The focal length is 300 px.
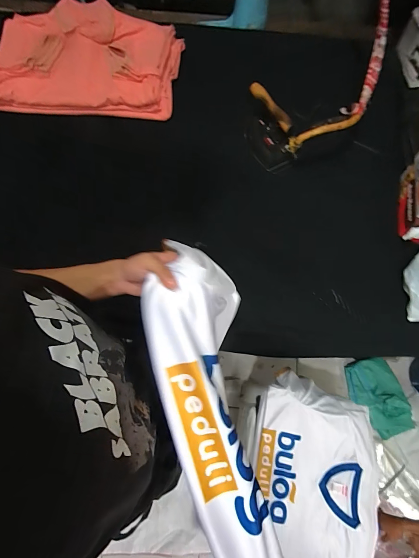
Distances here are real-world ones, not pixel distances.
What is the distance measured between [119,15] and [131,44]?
0.114 metres

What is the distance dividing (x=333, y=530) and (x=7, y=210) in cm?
147.1

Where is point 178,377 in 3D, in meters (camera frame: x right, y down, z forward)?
(-0.045, 0.143, 0.430)

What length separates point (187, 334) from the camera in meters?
0.427

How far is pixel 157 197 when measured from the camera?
1040 mm

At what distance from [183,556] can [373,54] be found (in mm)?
1890

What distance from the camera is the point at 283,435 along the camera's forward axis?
0.952 m

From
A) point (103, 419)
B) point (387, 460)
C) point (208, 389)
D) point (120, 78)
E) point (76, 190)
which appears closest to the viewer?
point (103, 419)

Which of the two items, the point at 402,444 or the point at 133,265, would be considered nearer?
the point at 133,265

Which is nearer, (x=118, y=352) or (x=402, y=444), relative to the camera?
(x=118, y=352)

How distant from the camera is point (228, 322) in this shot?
2.319ft

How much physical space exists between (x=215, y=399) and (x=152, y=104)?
2.634 feet

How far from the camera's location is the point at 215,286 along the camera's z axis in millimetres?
475

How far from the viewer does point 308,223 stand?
0.891 metres

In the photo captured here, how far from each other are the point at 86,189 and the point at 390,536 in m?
1.714

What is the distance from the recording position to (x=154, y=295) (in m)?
0.444

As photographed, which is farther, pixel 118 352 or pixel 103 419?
pixel 118 352

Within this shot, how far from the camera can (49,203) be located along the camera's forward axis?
1.074 m

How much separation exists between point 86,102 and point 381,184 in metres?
0.860

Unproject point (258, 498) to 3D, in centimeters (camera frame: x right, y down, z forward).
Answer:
(7.1, 32.0, 43.2)

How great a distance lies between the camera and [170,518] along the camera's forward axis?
1181 mm

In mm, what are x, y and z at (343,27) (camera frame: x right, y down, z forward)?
(461, -866, 1007)

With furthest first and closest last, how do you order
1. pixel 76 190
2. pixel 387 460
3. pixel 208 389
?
pixel 387 460 → pixel 76 190 → pixel 208 389
